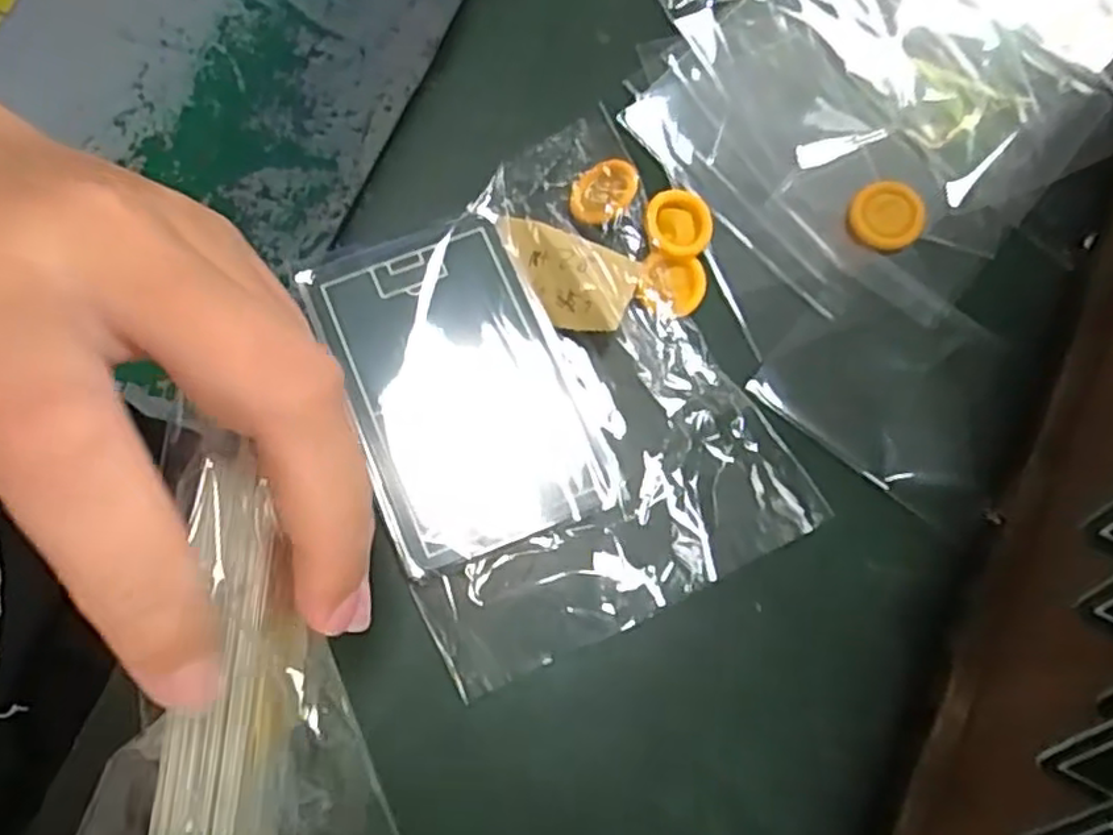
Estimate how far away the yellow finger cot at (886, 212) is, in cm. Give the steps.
Opposite edges: (845, 216), (926, 216)
True size ≈ 2.4 cm
Apparent size = 926 - 845 = 81 px
Focal length ≈ 800 px
Depth = focal length × true size / apparent size = 800 × 2.4 / 81 = 23.7 cm
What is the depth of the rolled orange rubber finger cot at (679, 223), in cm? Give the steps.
Opposite edges: (678, 188), (679, 258)
True size ≈ 2.0 cm
Apparent size = √((679 - 678)² + (258 - 188)²) = 70 px
Depth = focal length × true size / apparent size = 800 × 2.0 / 70 = 22.9 cm
